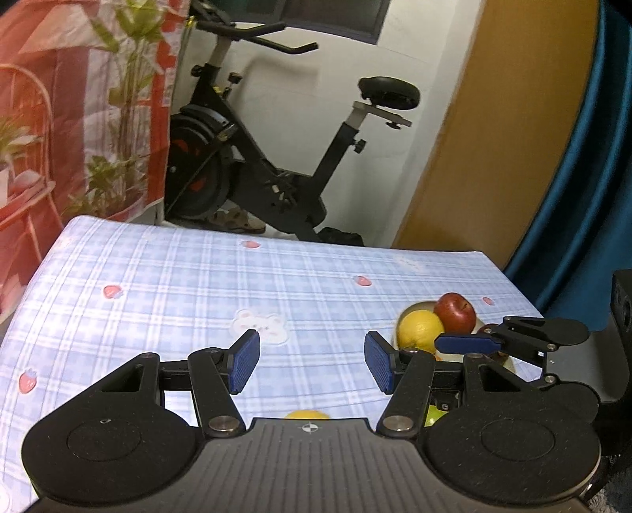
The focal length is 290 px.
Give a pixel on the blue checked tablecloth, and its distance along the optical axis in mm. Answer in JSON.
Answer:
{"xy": [198, 283], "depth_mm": 343}

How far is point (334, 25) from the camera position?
1002 millimetres

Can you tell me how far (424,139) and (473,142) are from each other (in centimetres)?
66.4

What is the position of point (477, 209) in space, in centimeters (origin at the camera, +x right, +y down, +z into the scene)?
(39.4, -13.5, 61.8)

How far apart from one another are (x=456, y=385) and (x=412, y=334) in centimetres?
22.0

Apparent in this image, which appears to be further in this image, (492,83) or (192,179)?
(192,179)

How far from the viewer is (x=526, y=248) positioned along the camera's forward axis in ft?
2.019

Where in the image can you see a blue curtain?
(585, 198)

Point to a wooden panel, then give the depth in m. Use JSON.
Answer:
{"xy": [493, 138], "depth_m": 0.520}

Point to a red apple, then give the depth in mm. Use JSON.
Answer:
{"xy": [454, 312], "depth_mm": 330}

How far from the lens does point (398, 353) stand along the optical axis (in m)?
0.106

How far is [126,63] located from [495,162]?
1.008 metres

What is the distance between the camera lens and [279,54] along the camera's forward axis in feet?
3.360

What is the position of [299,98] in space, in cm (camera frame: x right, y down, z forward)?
(-5.7, -71.7, 111.9)

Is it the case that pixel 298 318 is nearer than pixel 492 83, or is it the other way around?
pixel 298 318

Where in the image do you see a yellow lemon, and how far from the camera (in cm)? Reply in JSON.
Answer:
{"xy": [420, 329], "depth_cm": 29.6}

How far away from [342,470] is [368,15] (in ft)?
4.781

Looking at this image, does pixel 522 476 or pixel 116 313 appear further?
pixel 116 313

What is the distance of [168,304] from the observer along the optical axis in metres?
0.302

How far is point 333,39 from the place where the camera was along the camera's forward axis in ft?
3.096

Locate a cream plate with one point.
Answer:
(416, 306)

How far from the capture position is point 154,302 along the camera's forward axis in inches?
11.73

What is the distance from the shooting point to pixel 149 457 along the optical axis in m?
0.043
